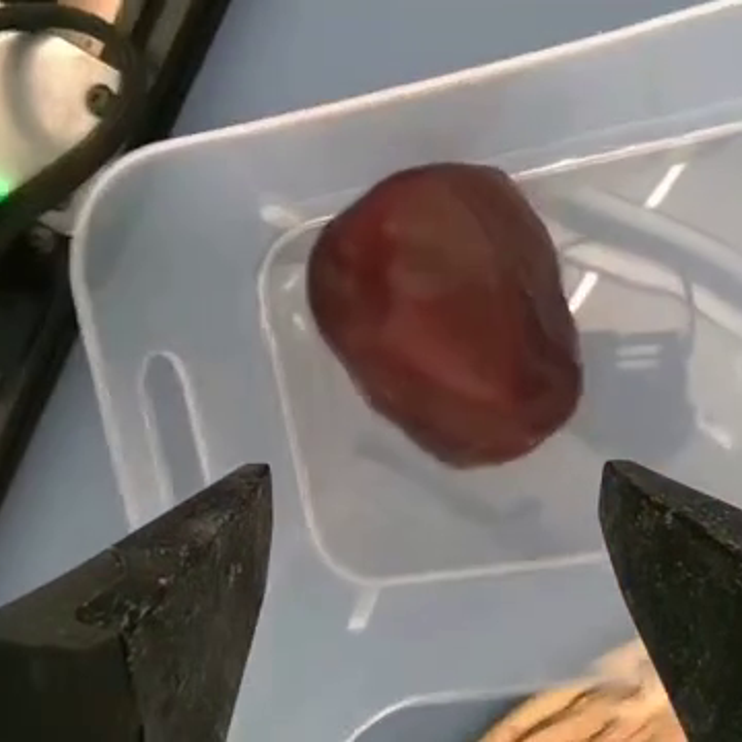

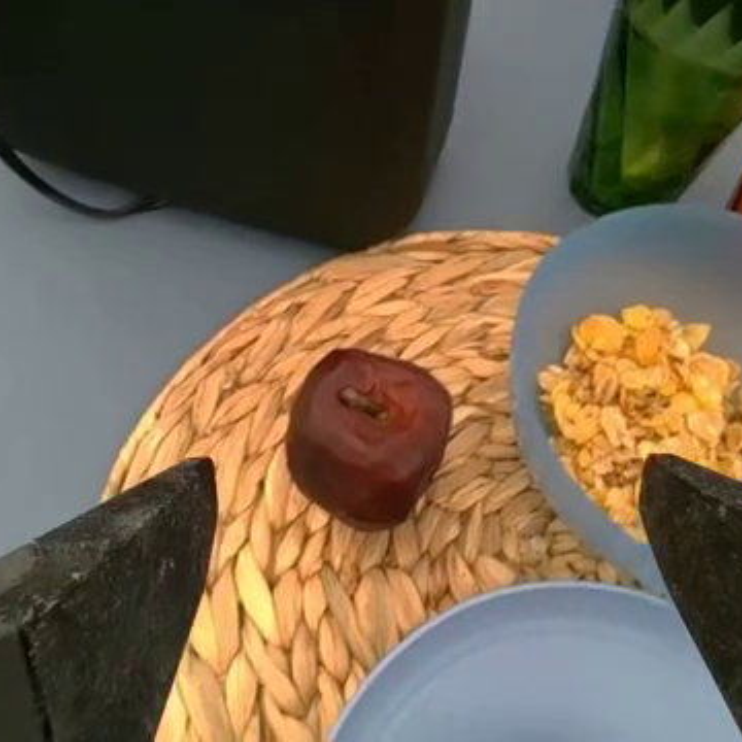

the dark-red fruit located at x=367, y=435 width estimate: 0.055 metres.
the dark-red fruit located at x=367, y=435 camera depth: 0.220 metres.
